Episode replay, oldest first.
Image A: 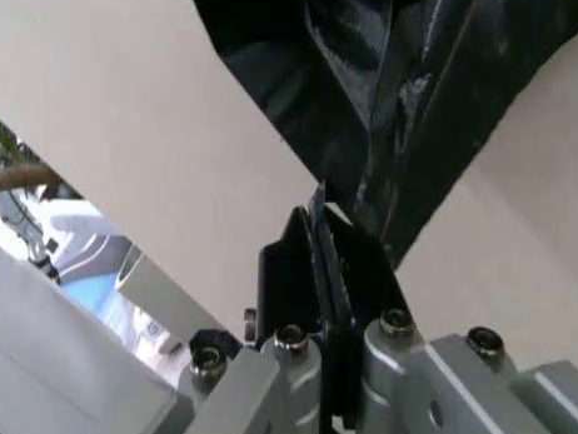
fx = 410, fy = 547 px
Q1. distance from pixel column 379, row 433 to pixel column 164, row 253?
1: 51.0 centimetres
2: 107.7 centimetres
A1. 1: 51.0 centimetres

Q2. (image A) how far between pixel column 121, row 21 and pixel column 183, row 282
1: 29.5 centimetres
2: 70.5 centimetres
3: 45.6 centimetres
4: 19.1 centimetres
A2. 1: 29.5 centimetres

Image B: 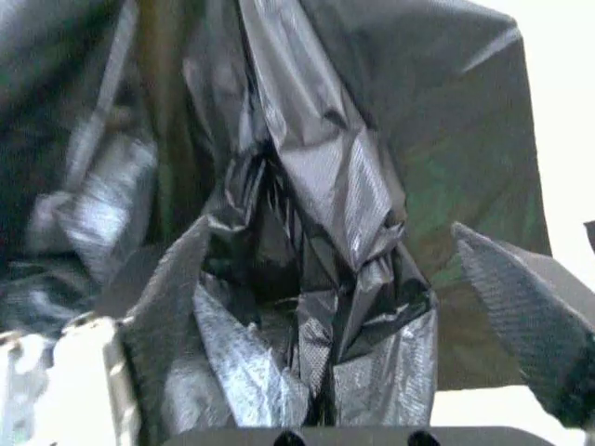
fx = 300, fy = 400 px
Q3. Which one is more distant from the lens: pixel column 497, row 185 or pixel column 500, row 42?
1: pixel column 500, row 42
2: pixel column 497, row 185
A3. 2: pixel column 497, row 185

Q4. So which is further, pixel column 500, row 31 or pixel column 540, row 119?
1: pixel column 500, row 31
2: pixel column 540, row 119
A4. 2: pixel column 540, row 119

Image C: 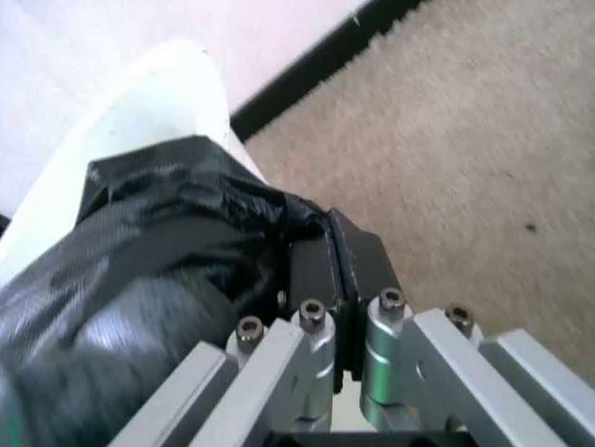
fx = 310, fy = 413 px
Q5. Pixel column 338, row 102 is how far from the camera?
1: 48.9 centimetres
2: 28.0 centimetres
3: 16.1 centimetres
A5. 1: 48.9 centimetres

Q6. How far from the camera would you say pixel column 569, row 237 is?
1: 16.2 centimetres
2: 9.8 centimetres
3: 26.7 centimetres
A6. 3: 26.7 centimetres

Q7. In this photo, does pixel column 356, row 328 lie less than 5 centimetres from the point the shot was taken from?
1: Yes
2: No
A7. 2: No

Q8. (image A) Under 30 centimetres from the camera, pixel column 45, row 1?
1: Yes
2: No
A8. 2: No

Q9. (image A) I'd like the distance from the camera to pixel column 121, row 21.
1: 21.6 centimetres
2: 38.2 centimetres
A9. 2: 38.2 centimetres

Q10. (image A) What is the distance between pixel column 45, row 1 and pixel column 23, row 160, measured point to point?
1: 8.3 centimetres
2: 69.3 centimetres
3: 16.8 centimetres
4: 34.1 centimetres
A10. 2: 69.3 centimetres

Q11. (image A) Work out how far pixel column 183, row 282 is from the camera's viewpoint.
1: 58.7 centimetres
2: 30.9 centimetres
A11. 1: 58.7 centimetres

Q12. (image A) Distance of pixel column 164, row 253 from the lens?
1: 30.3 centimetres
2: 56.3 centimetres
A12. 2: 56.3 centimetres

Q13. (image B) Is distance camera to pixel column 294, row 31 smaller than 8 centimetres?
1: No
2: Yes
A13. 1: No

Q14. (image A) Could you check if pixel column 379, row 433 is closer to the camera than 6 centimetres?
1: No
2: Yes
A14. 1: No

